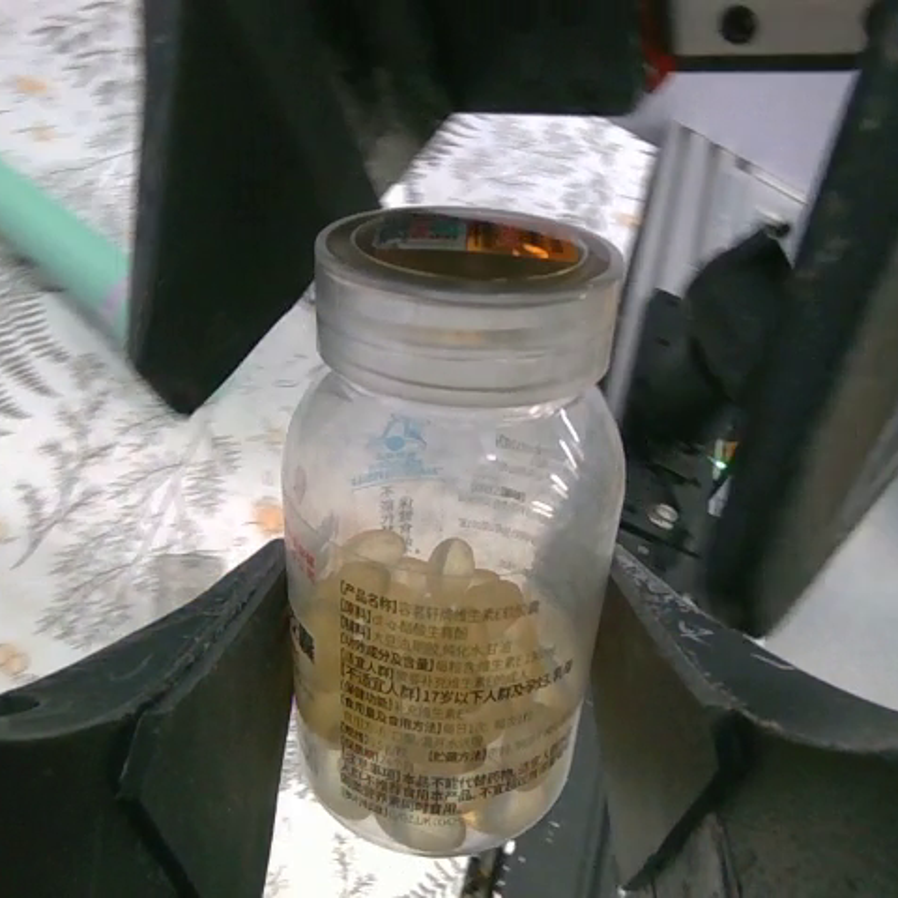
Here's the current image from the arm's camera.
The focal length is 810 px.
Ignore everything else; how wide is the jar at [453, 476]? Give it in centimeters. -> Approx. 4.6 centimetres
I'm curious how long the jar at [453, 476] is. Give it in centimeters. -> Approx. 9.4 centimetres
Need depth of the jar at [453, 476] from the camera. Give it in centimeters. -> Approx. 9.9 centimetres
